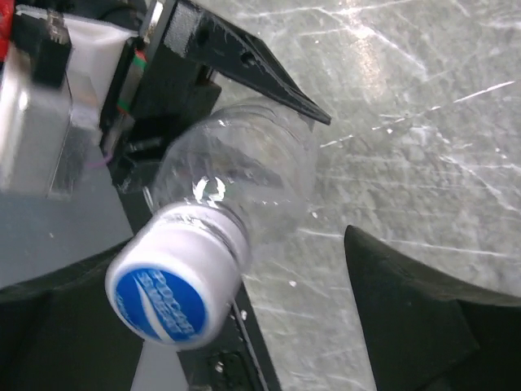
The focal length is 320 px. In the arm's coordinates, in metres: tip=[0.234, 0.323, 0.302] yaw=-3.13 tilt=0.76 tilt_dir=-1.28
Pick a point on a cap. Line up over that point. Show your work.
Cap: at (175, 281)
Going straight down, the gripper lands at: (255, 233)
Gap right in the picture ≈ 0.002 m
Gap up in the picture ≈ 0.008 m, after correcting for the viewing angle (in raw pixels, the point is below the landing spot)
Picture right, in the arm's axes = (cos(yaw), sin(yaw)) = (cos(-3.13), sin(-3.13)) = (-1.000, -0.012)
Picture up, in the arm's axes = (-sin(yaw), cos(yaw)) = (0.012, -1.000)
Move = gap right × picture right + gap up × picture up = 0.002 × (-1.000, -0.012) + 0.008 × (0.012, -1.000) = (-0.002, -0.008) m
Target = tip + move = (0.234, 0.323) + (-0.002, -0.008) = (0.232, 0.315) m
Distance to move = √((-0.002)² + (-0.008)²) = 0.008 m
Lined up before moving (within 0.02 m)? 0.008 < 0.02, so yes
